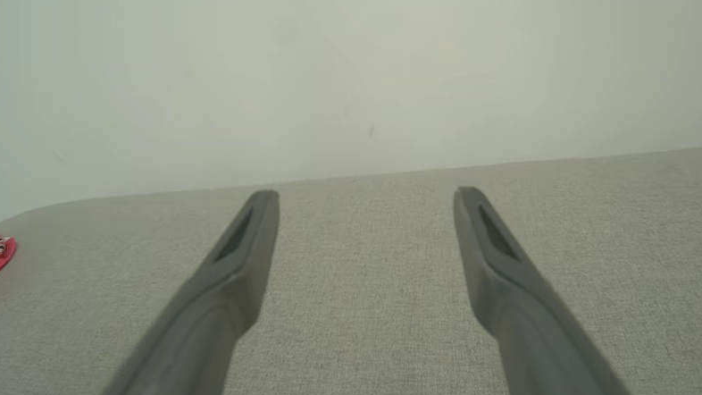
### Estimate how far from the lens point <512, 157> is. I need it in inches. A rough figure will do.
24 in

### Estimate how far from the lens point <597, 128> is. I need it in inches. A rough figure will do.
22 in

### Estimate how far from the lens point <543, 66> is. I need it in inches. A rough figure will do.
21 in

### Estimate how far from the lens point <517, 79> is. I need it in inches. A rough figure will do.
22 in

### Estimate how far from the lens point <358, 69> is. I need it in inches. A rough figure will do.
23 in

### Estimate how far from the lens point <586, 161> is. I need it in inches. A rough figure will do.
17 in

